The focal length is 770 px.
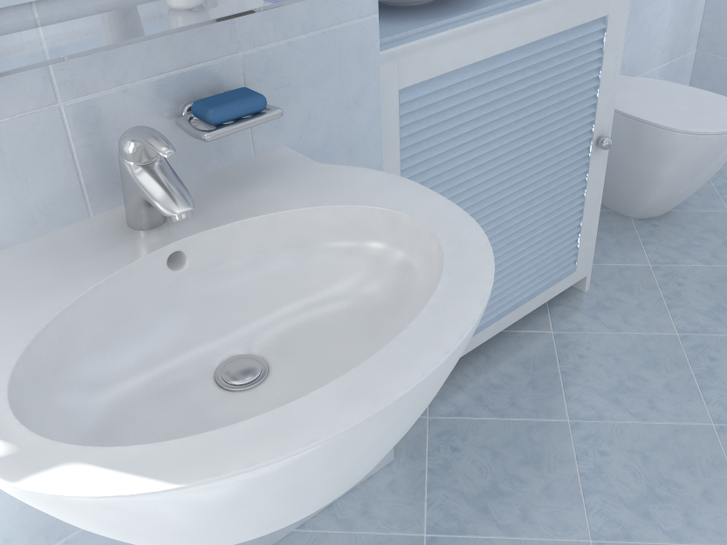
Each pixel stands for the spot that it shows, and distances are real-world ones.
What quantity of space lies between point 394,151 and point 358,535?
2.57 feet

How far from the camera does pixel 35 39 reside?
2.59 ft

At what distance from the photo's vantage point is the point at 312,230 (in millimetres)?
1044

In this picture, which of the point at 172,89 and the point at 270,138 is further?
the point at 270,138

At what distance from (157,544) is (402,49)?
94 cm

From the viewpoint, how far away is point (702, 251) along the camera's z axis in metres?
2.39

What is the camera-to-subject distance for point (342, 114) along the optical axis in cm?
123

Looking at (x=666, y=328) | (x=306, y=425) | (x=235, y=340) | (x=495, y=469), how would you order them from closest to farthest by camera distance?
(x=306, y=425) → (x=235, y=340) → (x=495, y=469) → (x=666, y=328)

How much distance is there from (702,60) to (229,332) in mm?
2575

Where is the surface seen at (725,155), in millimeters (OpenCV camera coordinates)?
(1092, -353, 2300)

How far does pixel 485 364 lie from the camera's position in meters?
2.00

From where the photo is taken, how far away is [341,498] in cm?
167

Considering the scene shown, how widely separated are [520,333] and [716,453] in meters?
0.58

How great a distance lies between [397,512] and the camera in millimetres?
1636

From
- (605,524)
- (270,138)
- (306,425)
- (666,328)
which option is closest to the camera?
(306,425)

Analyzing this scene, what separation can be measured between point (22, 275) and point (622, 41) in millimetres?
1481

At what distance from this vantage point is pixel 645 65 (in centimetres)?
273

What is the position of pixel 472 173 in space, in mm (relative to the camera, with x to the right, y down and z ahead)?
(237, -214, 1671)

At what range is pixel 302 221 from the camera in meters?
1.04

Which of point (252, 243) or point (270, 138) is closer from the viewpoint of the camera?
point (252, 243)

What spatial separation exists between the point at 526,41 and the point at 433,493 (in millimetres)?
981

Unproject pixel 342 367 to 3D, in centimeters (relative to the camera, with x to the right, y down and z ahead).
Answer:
(-3, 12, 95)

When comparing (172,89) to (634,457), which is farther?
(634,457)
